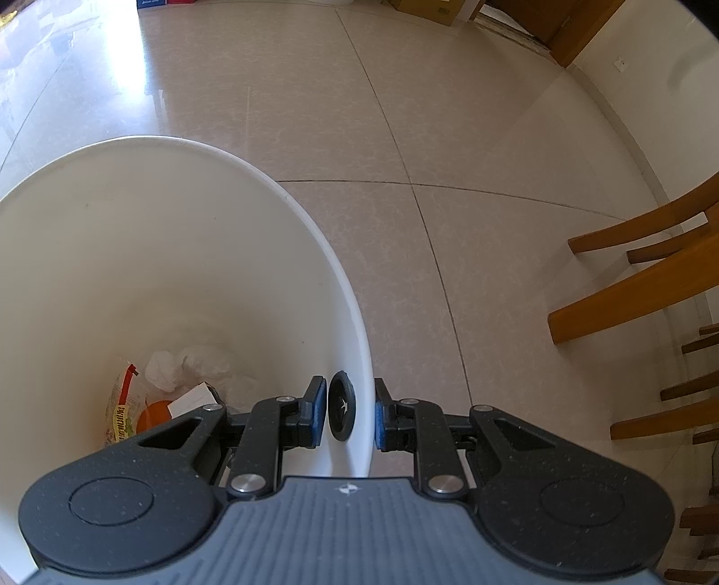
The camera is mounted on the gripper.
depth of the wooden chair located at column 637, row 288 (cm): 35
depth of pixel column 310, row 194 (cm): 49
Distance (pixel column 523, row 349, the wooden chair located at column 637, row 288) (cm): 23
